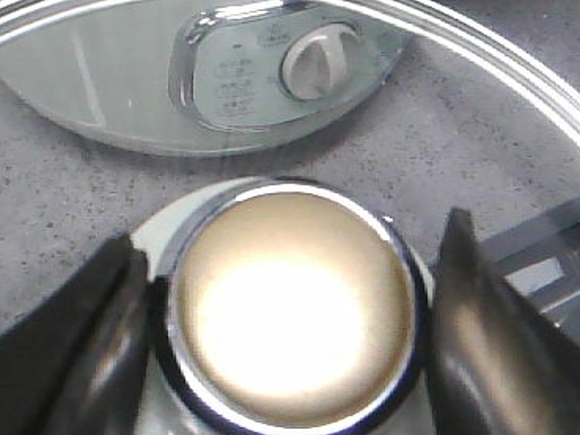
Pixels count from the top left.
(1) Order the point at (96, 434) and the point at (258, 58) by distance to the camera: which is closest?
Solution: point at (96, 434)
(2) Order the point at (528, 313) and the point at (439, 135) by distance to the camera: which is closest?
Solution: point at (528, 313)
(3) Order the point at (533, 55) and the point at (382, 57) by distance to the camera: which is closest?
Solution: point at (382, 57)
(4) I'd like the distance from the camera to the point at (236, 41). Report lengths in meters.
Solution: 0.308
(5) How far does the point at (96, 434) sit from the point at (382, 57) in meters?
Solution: 0.289
